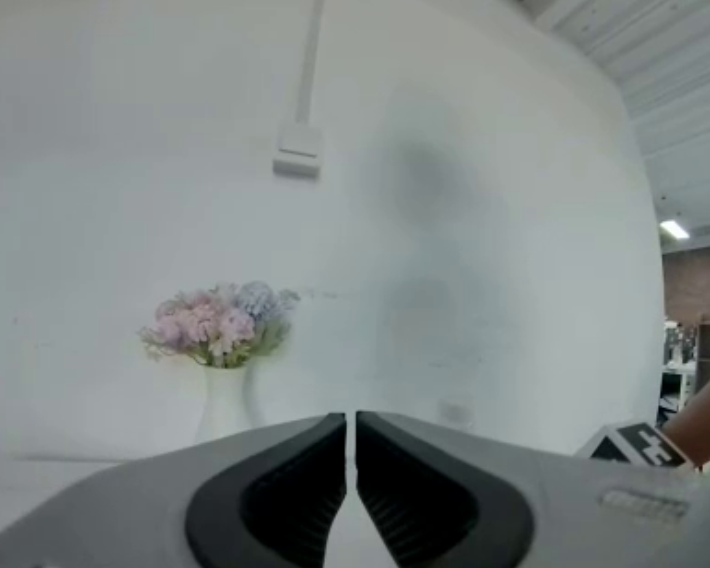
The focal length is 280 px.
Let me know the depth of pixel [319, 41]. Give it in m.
0.576 m from the camera.

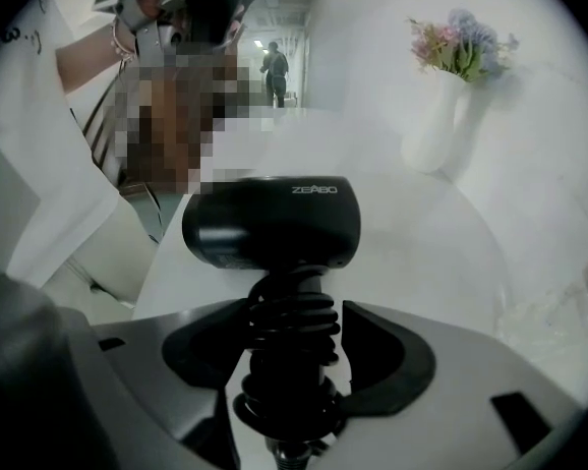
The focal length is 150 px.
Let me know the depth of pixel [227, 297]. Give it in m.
0.136 m from the camera.

